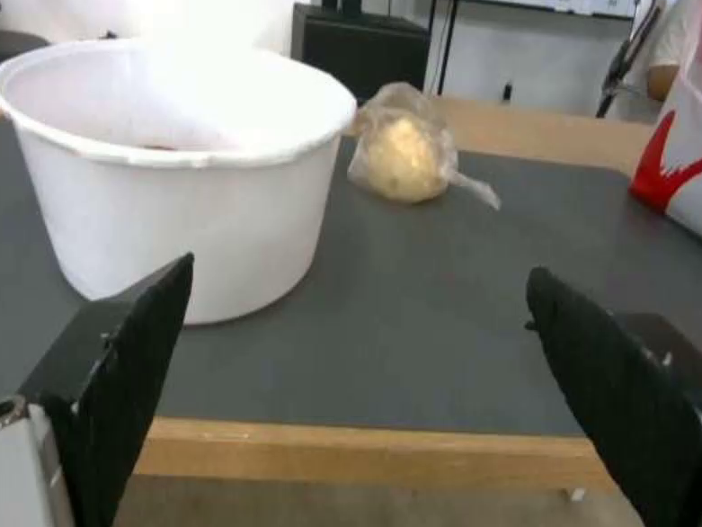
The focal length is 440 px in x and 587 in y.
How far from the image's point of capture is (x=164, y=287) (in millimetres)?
107

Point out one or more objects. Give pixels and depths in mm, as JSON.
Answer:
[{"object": "white bowl", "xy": [173, 167], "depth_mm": 205}]

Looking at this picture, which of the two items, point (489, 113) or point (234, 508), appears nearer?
point (489, 113)

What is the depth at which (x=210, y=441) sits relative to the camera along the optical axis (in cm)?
22.4

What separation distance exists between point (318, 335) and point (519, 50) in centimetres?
328.7

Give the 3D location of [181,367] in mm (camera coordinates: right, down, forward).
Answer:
(-99, 45, 246)

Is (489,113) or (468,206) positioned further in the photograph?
(489,113)

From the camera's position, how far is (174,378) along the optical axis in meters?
0.239

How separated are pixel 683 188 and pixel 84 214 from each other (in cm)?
56.6

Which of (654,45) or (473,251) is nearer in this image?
(473,251)

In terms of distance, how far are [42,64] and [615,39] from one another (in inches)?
145.35

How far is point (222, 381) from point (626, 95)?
7.881 feet

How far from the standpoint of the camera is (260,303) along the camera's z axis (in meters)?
0.285

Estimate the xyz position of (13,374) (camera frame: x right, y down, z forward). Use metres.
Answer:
(-0.179, 0.044, 0.216)

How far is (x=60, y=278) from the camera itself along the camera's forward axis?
0.918 ft

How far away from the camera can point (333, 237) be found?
37.5 cm

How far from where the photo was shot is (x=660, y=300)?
382 millimetres

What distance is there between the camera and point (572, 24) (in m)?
3.099
